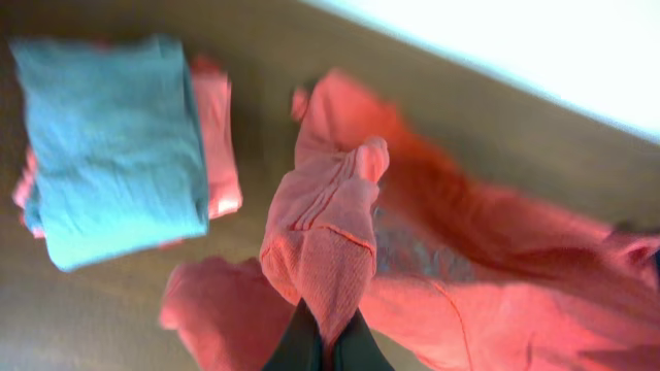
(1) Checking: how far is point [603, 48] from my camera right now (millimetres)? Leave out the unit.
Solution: 512
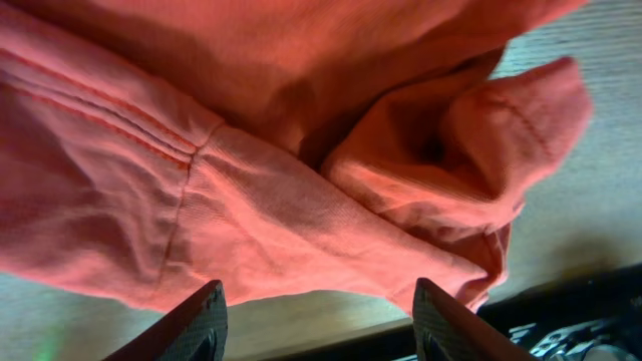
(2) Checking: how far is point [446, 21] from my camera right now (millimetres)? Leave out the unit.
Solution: 93
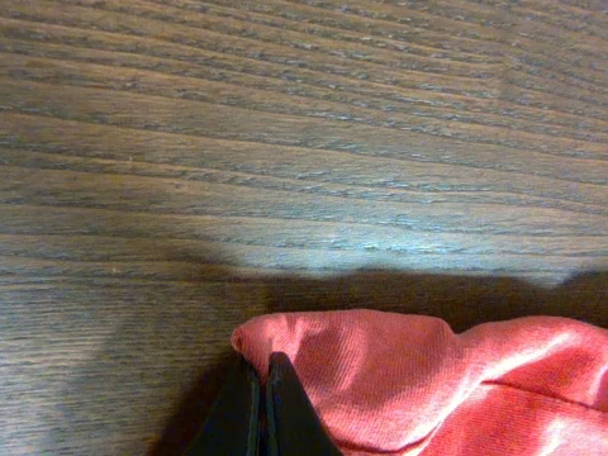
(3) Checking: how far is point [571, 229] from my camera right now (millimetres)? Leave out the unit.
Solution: 142
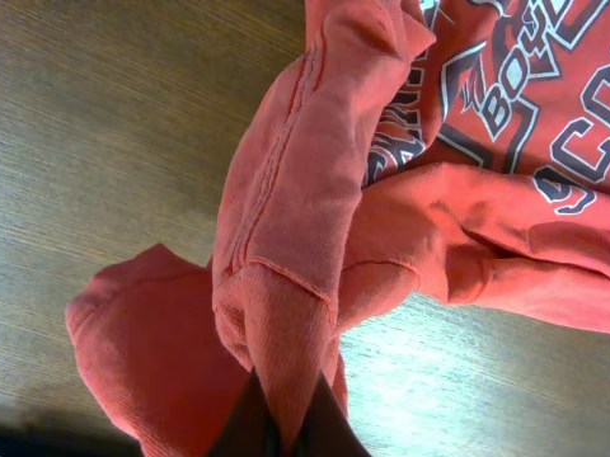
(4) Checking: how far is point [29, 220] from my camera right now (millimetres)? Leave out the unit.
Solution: 230
